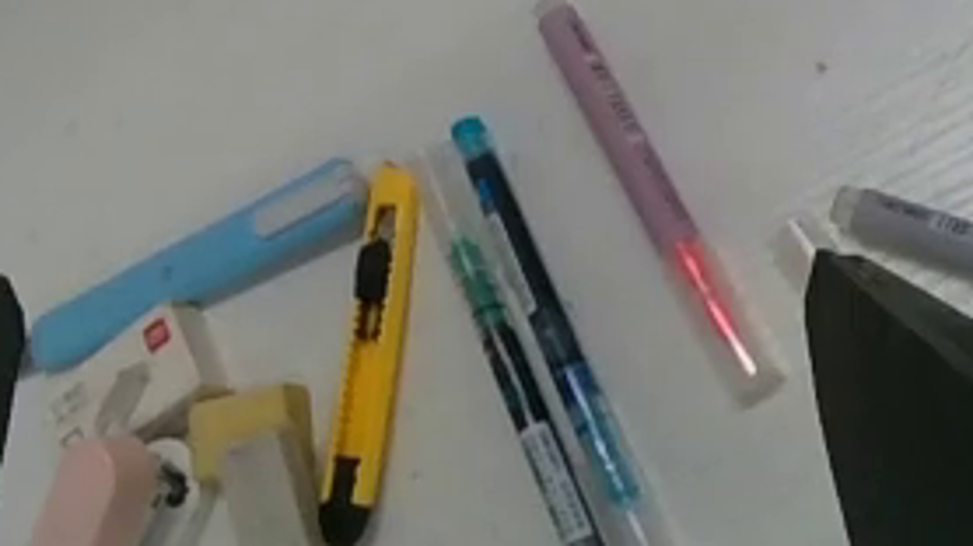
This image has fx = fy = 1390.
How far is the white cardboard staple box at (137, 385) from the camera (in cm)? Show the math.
Real size: about 3.2 cm
Edge pixels: (108, 347), (174, 433)
Size in the image = sqrt((174 - 108)^2 + (433 - 347)^2) = 108 px
Depth = focal length * real size / size in the image = 1390 * 3.2 / 108 = 41.2 cm
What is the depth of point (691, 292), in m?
0.34
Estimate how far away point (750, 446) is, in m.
0.32
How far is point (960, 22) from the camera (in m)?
0.33
